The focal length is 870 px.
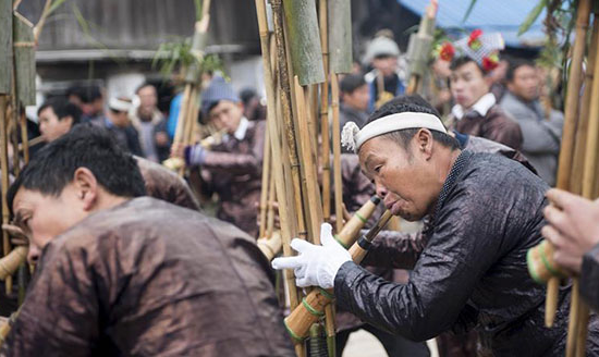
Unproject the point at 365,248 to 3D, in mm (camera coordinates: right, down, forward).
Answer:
(212, 226, 2790)

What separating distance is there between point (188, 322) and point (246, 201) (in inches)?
160

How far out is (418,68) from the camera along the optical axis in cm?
525

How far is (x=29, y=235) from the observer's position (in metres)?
2.24

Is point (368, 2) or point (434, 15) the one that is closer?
point (434, 15)

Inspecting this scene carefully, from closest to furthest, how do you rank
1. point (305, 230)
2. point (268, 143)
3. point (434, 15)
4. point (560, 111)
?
point (305, 230)
point (268, 143)
point (434, 15)
point (560, 111)

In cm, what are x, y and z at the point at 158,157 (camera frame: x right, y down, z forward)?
(-146, -22, 902)

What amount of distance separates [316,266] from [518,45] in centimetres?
1218

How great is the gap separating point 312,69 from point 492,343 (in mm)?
1010

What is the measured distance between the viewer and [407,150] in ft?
8.45

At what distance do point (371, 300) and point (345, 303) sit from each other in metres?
0.10

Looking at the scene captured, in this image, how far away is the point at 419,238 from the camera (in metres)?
3.19

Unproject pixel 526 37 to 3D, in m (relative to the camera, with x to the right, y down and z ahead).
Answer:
(3.73, -2.32, 14.21)

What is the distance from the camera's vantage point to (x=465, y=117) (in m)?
5.16

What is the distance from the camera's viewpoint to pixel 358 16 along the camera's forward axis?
15162 mm

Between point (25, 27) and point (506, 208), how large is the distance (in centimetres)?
219

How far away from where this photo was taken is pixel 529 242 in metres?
2.42

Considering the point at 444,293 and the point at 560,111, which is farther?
the point at 560,111

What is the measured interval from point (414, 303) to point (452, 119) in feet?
11.7

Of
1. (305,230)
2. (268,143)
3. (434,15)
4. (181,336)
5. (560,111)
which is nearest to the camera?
(181,336)

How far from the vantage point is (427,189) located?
257cm

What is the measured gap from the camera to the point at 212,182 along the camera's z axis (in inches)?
243

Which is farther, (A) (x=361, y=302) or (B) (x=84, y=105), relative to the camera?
(B) (x=84, y=105)
